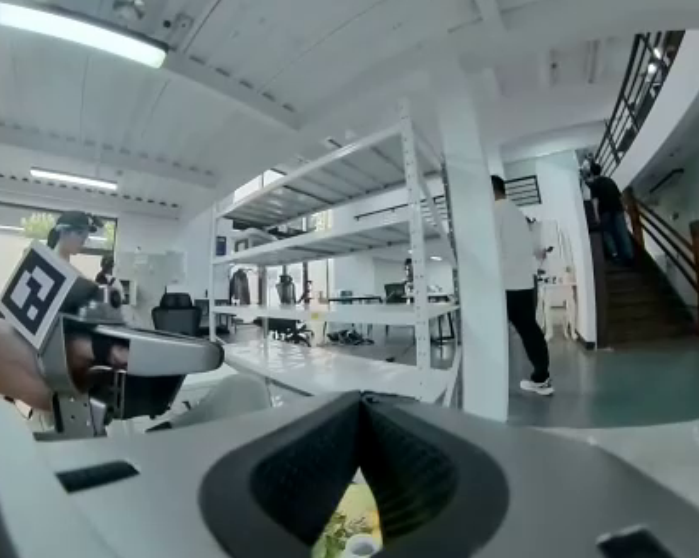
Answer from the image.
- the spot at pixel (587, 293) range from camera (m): 2.25
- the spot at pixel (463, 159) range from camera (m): 1.30
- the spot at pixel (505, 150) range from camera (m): 6.48
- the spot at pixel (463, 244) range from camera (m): 1.30
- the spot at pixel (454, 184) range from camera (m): 1.33
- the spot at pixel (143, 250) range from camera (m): 4.24
